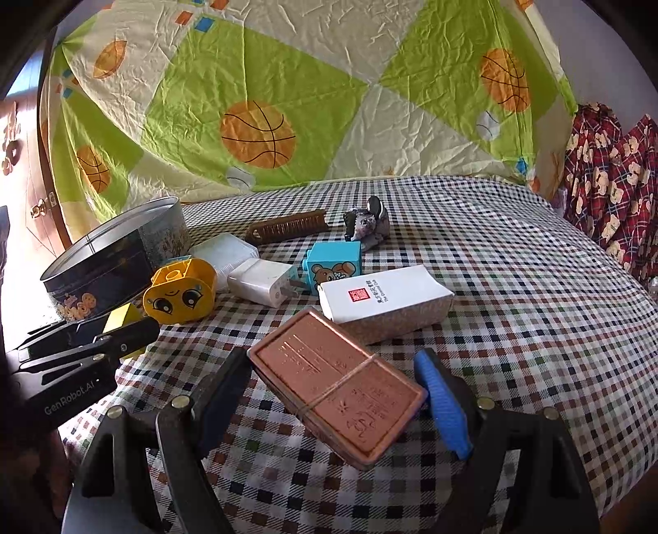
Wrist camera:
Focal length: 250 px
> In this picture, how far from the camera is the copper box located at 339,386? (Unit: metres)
0.096
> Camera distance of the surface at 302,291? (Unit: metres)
0.202
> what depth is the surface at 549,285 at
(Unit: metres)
0.172
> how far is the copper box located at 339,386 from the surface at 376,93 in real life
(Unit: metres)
0.504
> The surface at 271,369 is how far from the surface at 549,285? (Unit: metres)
0.244
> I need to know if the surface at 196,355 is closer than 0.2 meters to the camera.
Yes
